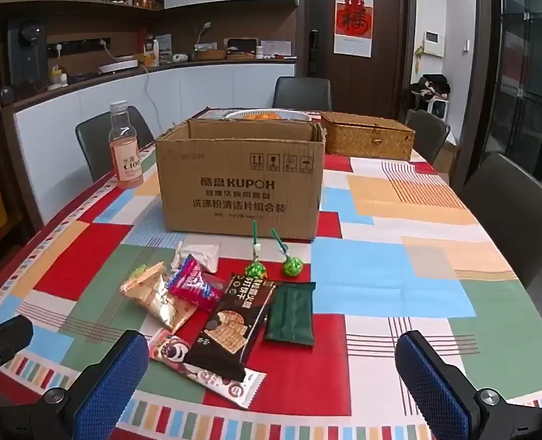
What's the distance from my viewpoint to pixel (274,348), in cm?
28.1 centimeters
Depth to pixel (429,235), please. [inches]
18.3 inches
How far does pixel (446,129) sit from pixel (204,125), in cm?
75.2 centimeters
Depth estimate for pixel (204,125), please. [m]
0.502 meters
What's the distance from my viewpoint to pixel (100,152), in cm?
94.8 centimeters
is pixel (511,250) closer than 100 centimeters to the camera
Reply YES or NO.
YES
